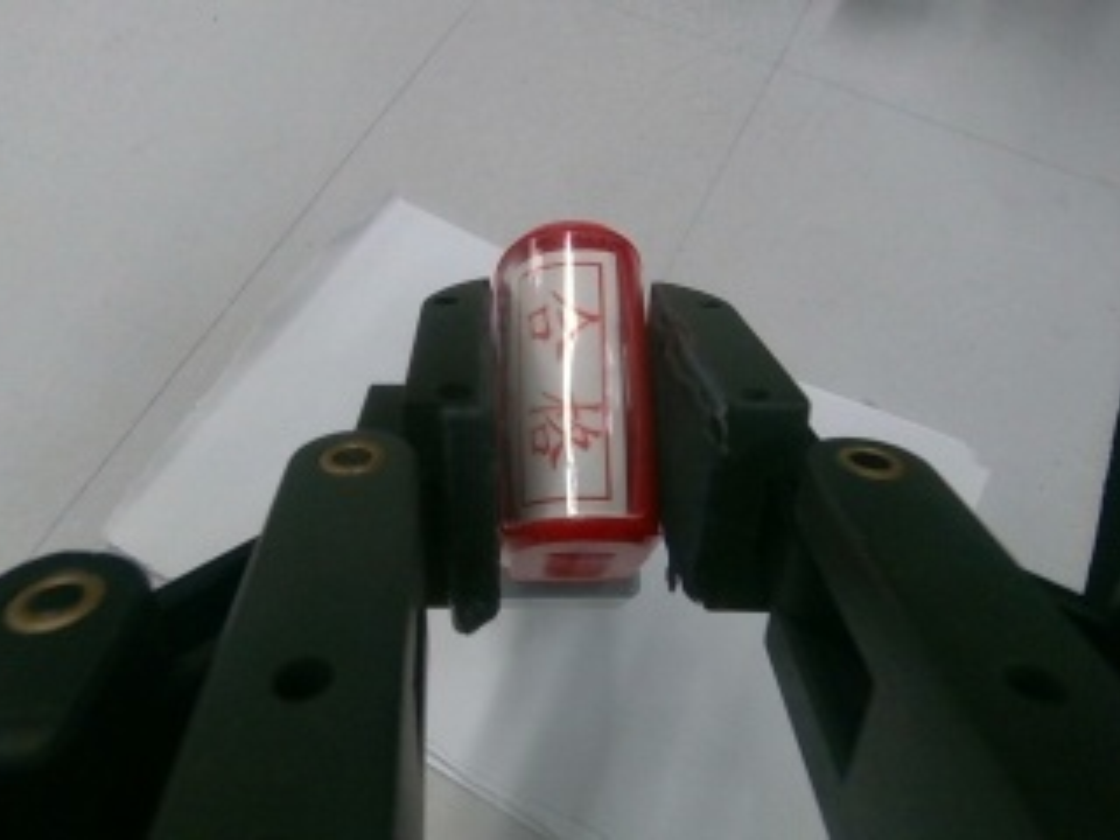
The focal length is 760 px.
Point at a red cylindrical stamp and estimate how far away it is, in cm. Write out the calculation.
Position in the image: (575, 456)
Edges: (570, 221), (581, 578)
Apparent size = √((581 - 570)² + (578 - 221)²) = 357 px
Real size ≈ 5.2 cm
Distance from the camera = focal length × real size / apparent size = 760 × 5.2 / 357 = 11.1 cm
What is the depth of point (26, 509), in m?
0.166
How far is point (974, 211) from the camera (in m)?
0.201
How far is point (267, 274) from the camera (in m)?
0.191
